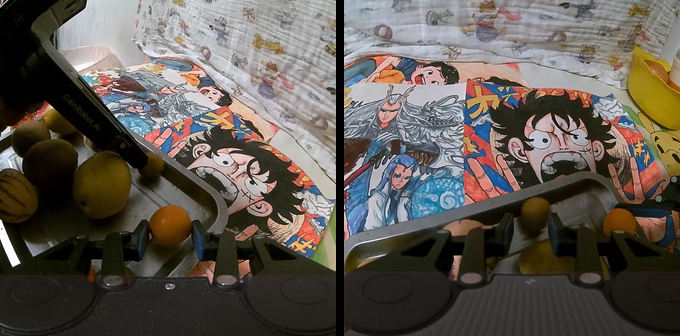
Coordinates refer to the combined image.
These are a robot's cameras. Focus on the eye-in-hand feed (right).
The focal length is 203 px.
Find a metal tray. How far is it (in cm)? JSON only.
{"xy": [485, 204], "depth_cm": 17.7}
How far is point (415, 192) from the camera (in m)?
0.175
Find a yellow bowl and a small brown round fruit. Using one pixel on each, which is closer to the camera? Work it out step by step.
Yellow bowl: pixel (663, 103), depth ≈ 31.0 cm
Small brown round fruit: pixel (536, 213), depth ≈ 17.8 cm
Depths: 17.8 < 31.0
Closer to the camera: small brown round fruit
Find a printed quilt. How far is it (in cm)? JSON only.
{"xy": [501, 21], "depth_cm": 26.6}
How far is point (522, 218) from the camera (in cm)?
18.5
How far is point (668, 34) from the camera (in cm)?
31.8
